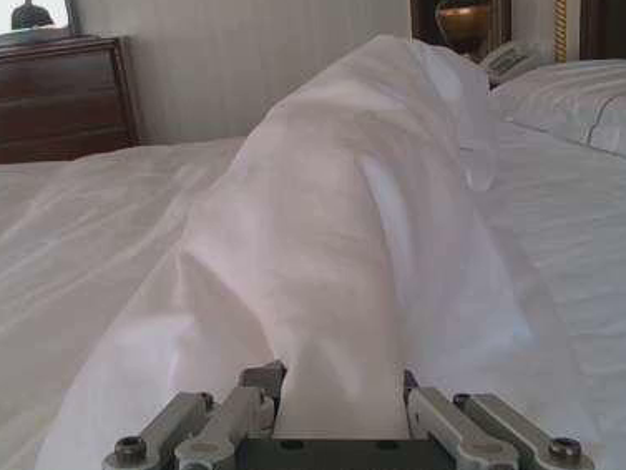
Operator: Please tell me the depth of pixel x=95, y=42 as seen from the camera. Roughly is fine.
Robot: 2.92m.
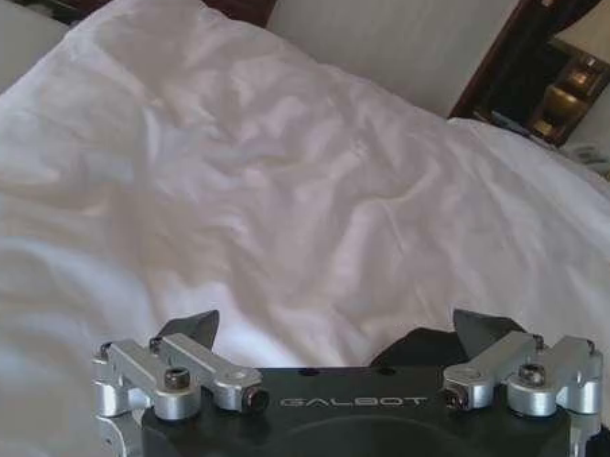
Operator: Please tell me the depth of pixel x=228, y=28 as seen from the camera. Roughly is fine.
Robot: 1.28m.
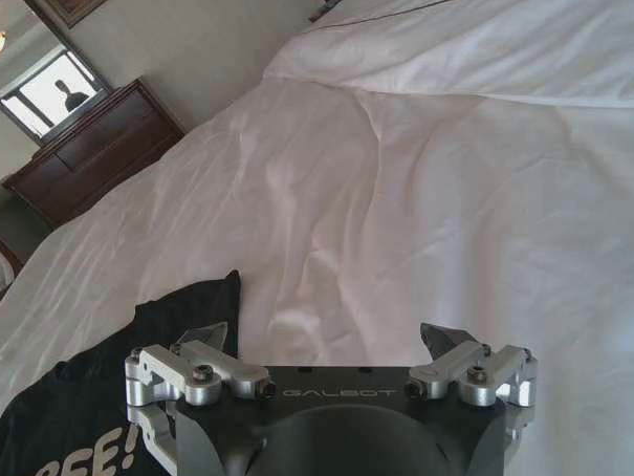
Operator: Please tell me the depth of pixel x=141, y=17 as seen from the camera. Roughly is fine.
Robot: 2.93m.
